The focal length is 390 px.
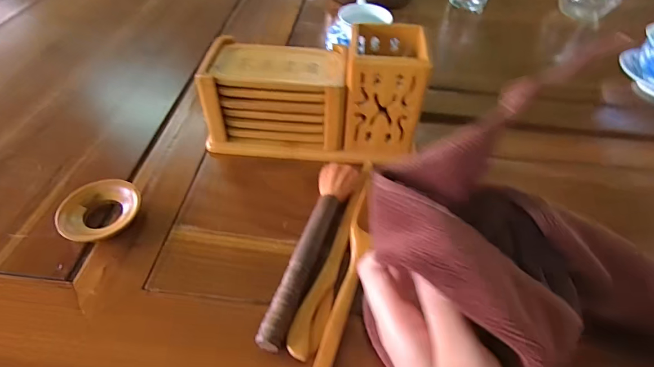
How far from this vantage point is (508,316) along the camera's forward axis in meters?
0.167

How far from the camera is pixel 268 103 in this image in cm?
33.0

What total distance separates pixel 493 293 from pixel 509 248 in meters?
0.043

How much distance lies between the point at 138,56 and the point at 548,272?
20.48 inches

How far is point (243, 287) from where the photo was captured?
0.279 metres

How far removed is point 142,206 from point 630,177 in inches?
16.76

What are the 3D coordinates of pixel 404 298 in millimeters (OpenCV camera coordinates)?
(38, 57, 190)

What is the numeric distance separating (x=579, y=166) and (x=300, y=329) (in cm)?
30.1

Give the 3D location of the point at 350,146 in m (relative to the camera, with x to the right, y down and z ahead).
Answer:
(0.022, -0.034, 0.355)

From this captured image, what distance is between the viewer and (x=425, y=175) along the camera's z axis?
0.193 m

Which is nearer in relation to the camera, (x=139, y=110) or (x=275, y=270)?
(x=275, y=270)

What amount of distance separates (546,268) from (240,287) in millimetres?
196

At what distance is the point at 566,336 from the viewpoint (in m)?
0.193

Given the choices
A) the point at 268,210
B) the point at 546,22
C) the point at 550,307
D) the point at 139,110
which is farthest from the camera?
the point at 546,22

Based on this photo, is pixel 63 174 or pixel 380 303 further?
pixel 63 174

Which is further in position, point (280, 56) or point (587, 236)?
point (280, 56)

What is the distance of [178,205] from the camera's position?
0.324 m

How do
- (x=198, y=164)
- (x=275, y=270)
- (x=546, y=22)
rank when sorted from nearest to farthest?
(x=275, y=270) < (x=198, y=164) < (x=546, y=22)

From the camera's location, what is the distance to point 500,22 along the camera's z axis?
601 mm

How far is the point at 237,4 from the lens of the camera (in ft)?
1.961

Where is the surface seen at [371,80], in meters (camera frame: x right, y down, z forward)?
(0.035, -0.080, 0.300)

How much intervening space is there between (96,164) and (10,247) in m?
0.099

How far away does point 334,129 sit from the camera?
1.108 feet
